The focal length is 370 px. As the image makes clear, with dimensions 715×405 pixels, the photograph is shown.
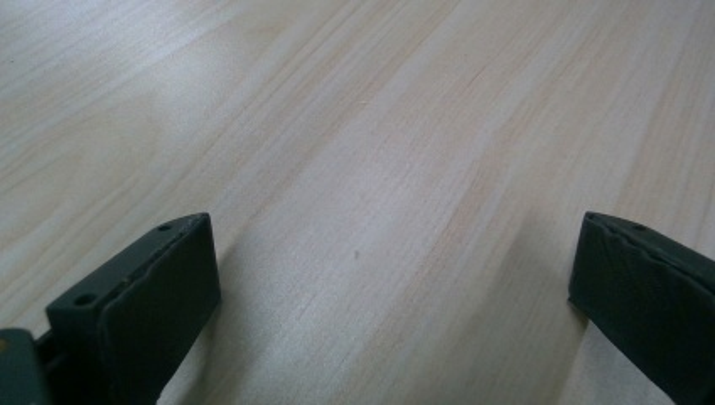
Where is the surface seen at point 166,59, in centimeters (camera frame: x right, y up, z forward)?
(-7.2, 5.4, 13.6)

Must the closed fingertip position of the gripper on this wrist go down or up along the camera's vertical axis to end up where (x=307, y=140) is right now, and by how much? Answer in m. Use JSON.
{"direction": "up", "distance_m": 0.028}

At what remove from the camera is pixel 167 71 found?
13.3 centimetres

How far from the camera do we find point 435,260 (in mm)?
102

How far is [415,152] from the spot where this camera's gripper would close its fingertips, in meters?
0.026

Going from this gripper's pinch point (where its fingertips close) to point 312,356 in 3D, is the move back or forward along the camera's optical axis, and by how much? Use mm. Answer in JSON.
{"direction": "back", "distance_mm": 23}

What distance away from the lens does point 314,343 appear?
0.092m

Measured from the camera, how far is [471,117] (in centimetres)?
12.4

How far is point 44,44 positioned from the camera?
14.0 centimetres

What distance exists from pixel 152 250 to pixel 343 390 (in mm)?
54

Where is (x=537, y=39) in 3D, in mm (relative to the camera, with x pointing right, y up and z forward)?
(70, 64, 142)

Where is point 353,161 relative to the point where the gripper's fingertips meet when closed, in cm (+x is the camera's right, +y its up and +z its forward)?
(-1.1, 2.1, 0.3)

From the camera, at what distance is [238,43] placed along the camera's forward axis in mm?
140

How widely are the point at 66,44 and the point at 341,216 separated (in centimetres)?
12.9

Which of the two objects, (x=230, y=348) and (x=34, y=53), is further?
(x=34, y=53)

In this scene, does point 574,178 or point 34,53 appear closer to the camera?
point 574,178

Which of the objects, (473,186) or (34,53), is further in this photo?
(34,53)

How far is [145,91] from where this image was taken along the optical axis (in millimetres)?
129

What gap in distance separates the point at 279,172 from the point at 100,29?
0.333ft

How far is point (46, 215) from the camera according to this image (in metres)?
0.108

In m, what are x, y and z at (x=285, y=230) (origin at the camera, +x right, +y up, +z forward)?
(-0.021, -0.008, 0.106)

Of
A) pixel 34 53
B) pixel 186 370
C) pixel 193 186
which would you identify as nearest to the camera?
pixel 186 370

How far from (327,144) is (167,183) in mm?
51

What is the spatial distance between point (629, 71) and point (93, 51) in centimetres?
20.2

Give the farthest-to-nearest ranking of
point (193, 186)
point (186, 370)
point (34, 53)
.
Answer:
point (34, 53) → point (193, 186) → point (186, 370)

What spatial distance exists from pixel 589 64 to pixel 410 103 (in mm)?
71

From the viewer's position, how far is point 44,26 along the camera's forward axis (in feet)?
0.473
